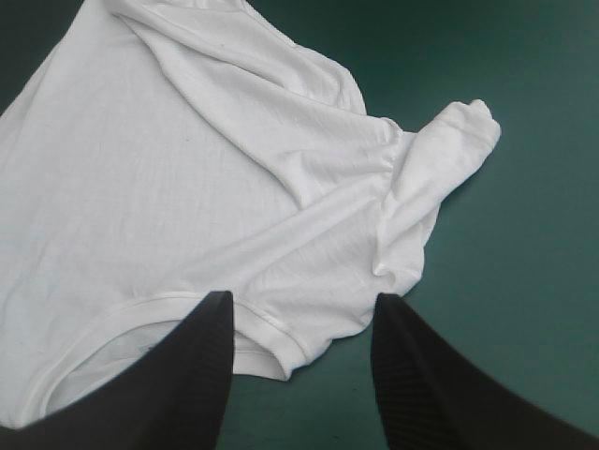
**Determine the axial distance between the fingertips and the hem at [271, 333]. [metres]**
roughly 0.190 m

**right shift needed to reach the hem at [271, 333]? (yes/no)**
no

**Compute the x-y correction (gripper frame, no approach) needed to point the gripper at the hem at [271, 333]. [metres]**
0.022 m to the left, 0.143 m down

